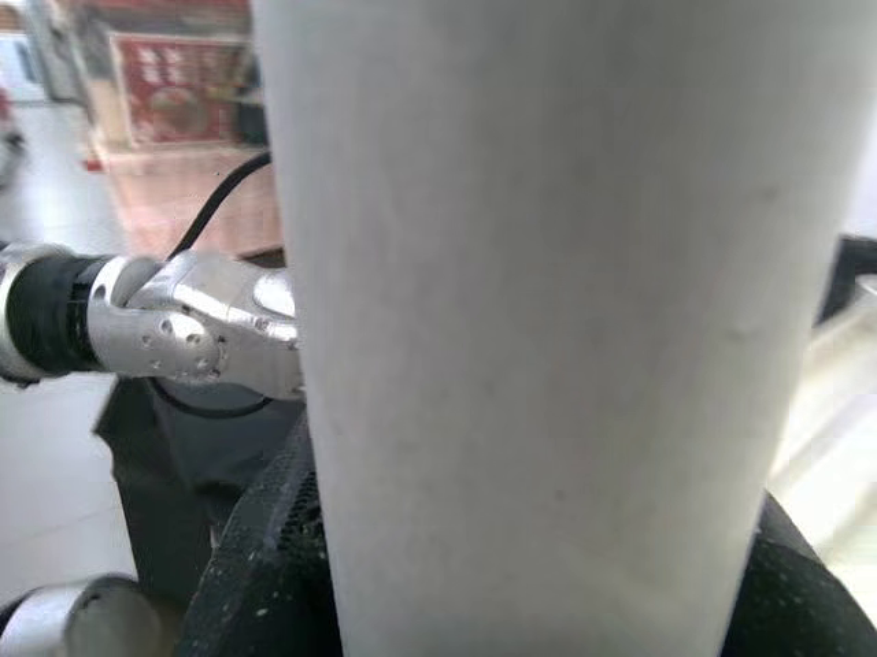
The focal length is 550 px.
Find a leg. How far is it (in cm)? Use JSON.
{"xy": [548, 315], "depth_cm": 4.5}
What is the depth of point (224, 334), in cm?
24.9
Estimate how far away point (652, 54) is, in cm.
3.8
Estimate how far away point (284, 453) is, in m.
0.079
